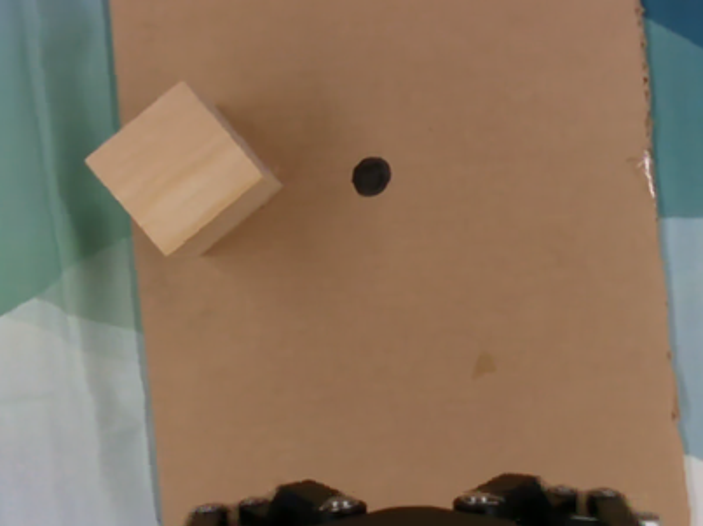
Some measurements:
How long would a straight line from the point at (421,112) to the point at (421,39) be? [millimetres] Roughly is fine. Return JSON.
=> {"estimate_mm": 39}
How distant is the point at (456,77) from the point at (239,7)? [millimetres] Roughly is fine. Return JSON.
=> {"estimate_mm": 122}
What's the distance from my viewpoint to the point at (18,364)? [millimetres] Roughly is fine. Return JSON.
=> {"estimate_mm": 449}
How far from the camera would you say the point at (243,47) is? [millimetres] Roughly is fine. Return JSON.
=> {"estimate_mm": 434}
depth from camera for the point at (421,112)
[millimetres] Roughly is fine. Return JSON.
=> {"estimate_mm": 427}
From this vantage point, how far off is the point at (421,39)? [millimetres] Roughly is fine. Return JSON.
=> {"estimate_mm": 428}
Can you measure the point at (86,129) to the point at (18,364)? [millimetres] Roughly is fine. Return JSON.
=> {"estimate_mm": 134}
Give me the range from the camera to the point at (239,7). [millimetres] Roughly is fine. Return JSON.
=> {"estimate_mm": 434}
